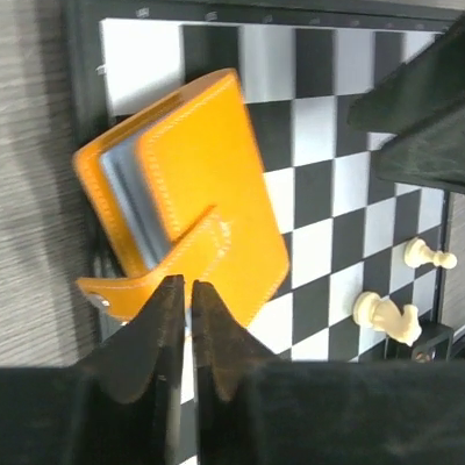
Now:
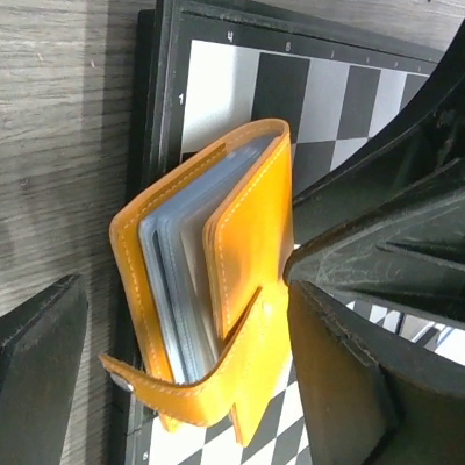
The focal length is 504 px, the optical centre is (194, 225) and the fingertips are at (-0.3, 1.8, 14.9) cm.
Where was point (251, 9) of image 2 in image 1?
out of view
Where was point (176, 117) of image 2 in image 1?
[98, 86]
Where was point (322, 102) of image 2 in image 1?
[267, 64]
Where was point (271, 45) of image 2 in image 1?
[192, 17]
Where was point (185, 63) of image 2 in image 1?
[98, 39]
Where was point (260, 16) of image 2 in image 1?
out of view
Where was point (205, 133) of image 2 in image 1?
[134, 99]
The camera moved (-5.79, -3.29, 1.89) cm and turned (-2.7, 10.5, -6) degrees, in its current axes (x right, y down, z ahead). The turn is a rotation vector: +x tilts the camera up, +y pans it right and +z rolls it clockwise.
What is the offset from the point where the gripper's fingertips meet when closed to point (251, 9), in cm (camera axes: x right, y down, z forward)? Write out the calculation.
Same point in image 1: out of view, so can't triangulate
Depth ≈ 17.1 cm
Right of the camera = (x − centre x) × depth ÷ focal length = (251 − 194) × 17.1 ÷ 504 = 1.9 cm
Down from the camera = (y − centre y) × depth ÷ focal length = (9 − 225) × 17.1 ÷ 504 = -7.3 cm
Offset = (right, down, depth) − fingertips = (1.9, -7.3, 17.1) − (-0.3, 1.8, 14.9) = (2.2, -9.1, 2.2) cm
Is that point where the fingertips would close? no
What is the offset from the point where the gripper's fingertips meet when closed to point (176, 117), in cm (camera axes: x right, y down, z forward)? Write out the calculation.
Same point in image 1: (98, 86)
Lens distortion: small
With the camera's turn undone = (98, 86) rotated by (2.7, -10.5, 6) degrees = (13, 37)
Shift in x = 13 − 176 = -163 px
Pixels from centre = 13 − 194 = -181 px
Depth = (focal length × move right − pixels from centre × move ahead) ÷ shift = (504 × (-5.79) − (-181) × 1.89) ÷ (-163) = (-2918.16 − (-342.09)) ÷ (-163) = -2576.07 ÷ (-163) = 15.8 cm
Right of the camera = (x − centre x) × depth ÷ focal length = (176 − 194) × 15.8 ÷ 504 = -0.6 cm
Down from the camera = (y − centre y) × depth ÷ focal length = (117 − 225) × 15.8 ÷ 504 = -3.4 cm
Offset = (right, down, depth) − fingertips = (-0.6, -3.4, 15.8) − (-0.3, 1.8, 14.9) = (-0.3, -5.2, 0.9) cm
Is that point where the fingertips would close? no
